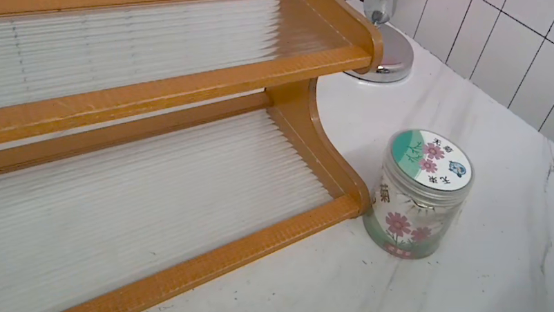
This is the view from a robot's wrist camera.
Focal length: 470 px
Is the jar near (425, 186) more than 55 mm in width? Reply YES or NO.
YES
